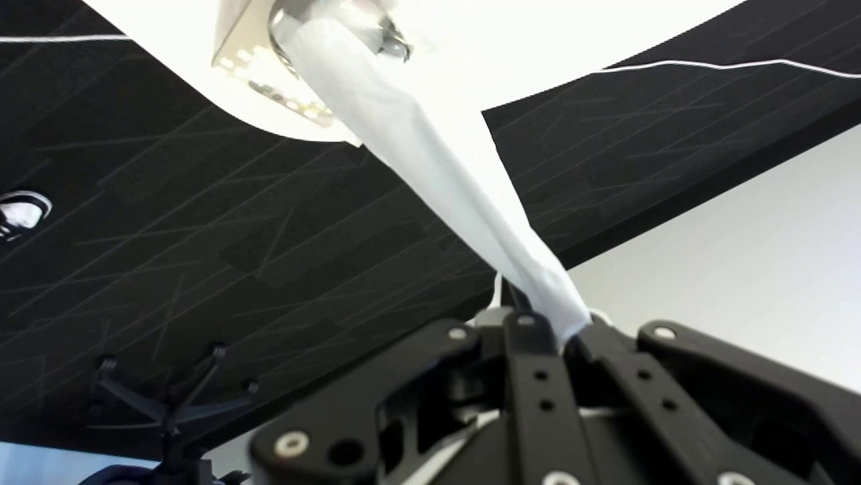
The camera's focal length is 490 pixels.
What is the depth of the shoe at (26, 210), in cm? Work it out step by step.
Physical size ≈ 11.4 cm
Edge pixels: (26, 190), (26, 232)
Apparent size = 232 - 190 = 42 px
Distance = focal length * physical size / apparent size = 490 * 11.4 / 42 = 133.0 cm
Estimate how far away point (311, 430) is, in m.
0.088
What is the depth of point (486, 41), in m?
0.475
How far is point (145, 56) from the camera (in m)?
1.145
